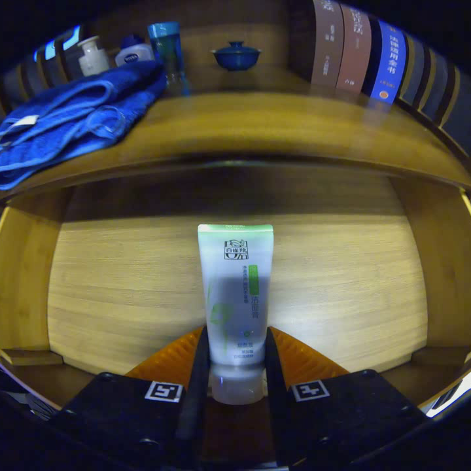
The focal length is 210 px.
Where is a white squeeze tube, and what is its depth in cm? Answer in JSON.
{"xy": [235, 294], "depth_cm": 10.8}
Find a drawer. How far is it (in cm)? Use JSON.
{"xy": [109, 288], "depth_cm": 20.1}
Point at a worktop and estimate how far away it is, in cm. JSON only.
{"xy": [273, 131], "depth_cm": 11.7}
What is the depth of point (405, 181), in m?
0.211
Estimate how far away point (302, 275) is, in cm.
20.5
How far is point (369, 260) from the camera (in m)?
0.208
